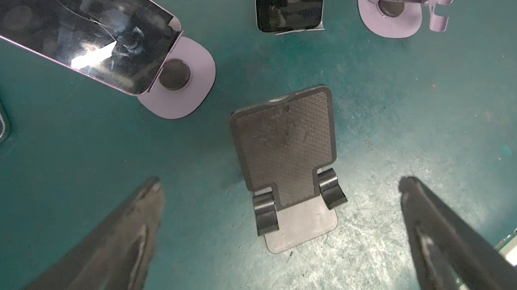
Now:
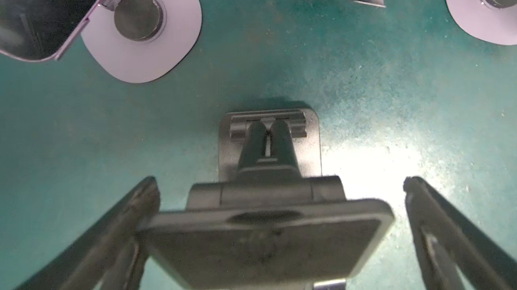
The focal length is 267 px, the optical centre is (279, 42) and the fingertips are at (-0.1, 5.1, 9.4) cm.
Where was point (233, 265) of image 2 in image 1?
[271, 147]
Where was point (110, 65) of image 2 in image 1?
[158, 110]
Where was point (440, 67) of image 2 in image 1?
[370, 59]
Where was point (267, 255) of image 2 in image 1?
[285, 132]
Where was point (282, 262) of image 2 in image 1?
[294, 141]
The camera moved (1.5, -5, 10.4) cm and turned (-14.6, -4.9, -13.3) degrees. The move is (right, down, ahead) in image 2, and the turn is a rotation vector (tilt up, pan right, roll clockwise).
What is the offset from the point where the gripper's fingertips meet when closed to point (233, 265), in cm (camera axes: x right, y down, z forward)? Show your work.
In image 1: (271, 147)
Lens distortion: small
With the camera's turn undone = (271, 147) rotated by (14.6, 4.9, 13.3) degrees = (279, 73)
Parallax in y = 73 - 265 = -192 px
Pixels from centre = 73 - 42 = 31 px
Depth = (focal length · move down - pixels from centre · move ahead) / parallax = (267 · (-5) - 31 · 10.4) / (-192) = (-1335 - 322.4) / (-192) = -1657.4 / (-192) = 8.6 cm
Right of the camera ≈ -1.5 cm
Down from the camera ≈ 6.8 cm
Offset = (right, down, depth) - fingertips = (-1.5, 6.8, 8.6) - (-0.1, 5.1, 9.4) = (-1.4, 1.7, -0.8) cm
Between the fingers? maybe
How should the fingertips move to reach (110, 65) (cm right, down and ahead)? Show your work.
In image 1: (158, 110)
Lens distortion: small
With the camera's turn undone = (158, 110) rotated by (14.6, 4.9, 13.3) degrees = (182, 15)
Parallax in x = 182 - 110 = 72 px
Pixels from centre = 182 - 279 = -97 px
Depth = (focal length · move right - pixels from centre · move ahead) / parallax = (267 · 1.5 - (-97) · 10.4) / 72 = (400.5 - (-1008.8)) / 72 = 1409.3 / 72 = 19.6 cm
Right of the camera = (x - centre x) · depth / focal length = (110 - 279) · 19.6 / 267 = -12.4 cm
Down from the camera = (y - centre y) · depth / focal length = (65 - 42) · 19.6 / 267 = 1.7 cm
Offset = (right, down, depth) - fingertips = (-12.4, 1.7, 19.6) - (-0.1, 5.1, 9.4) = (-12.3, -3.4, 10.2) cm
Between the fingers? no
